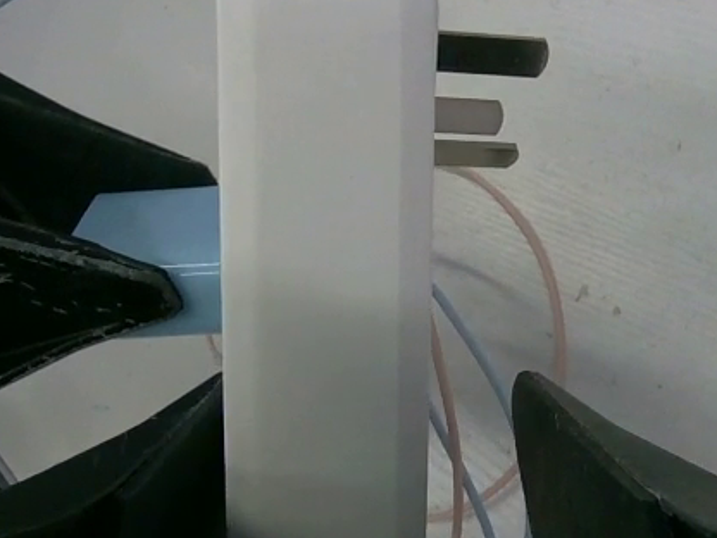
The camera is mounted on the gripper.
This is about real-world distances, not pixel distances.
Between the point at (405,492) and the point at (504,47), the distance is 3.8 inches.
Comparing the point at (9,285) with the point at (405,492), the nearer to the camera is the point at (405,492).
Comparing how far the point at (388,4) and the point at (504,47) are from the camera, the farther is the point at (504,47).
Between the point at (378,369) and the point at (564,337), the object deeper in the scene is the point at (564,337).
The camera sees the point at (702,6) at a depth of 10.2 inches.
